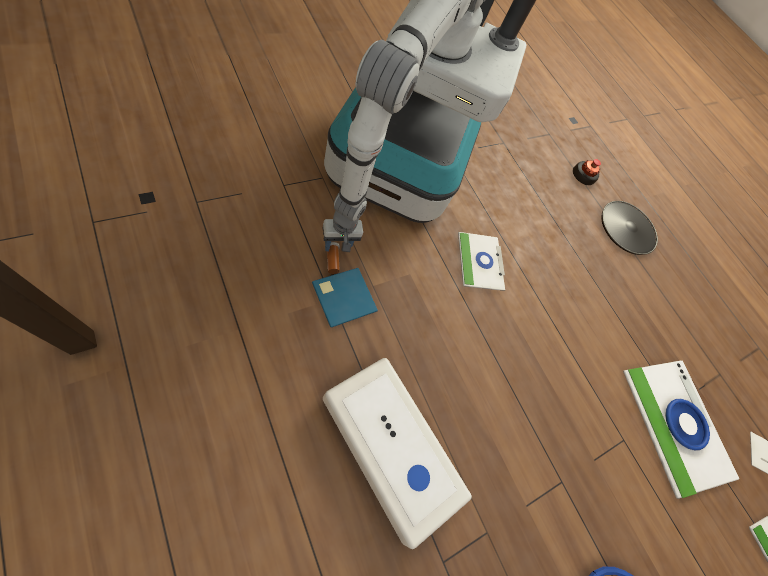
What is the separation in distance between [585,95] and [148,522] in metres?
2.463

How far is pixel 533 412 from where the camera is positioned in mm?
1199

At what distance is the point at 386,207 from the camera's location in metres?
1.330

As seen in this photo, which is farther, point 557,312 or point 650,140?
point 650,140

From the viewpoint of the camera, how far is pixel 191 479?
915mm

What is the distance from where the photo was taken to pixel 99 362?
3.178ft

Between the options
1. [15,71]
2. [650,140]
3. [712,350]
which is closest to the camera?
[15,71]

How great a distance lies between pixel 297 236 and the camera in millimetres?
1252

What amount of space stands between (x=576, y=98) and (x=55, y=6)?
2.243 m

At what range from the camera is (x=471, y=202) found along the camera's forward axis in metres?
1.499

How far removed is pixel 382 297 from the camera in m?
1.236

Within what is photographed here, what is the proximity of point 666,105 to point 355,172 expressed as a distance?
2230 millimetres

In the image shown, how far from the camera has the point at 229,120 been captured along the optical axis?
137.8 centimetres

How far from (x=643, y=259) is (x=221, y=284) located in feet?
5.322

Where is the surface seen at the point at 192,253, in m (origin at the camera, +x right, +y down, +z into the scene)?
(-0.566, -0.102, 1.143)

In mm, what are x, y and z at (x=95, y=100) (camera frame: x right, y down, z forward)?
(-952, -619, 1278)

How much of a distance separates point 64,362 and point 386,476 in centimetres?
83.8

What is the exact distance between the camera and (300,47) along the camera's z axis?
1626 millimetres

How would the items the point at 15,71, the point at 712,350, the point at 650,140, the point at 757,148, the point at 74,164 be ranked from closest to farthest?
the point at 74,164 < the point at 15,71 < the point at 712,350 < the point at 650,140 < the point at 757,148

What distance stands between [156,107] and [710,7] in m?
3.900

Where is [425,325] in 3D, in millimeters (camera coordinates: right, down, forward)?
(132, 119, 1232)

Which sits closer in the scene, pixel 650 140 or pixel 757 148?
pixel 650 140

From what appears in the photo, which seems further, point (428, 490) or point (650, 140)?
point (650, 140)
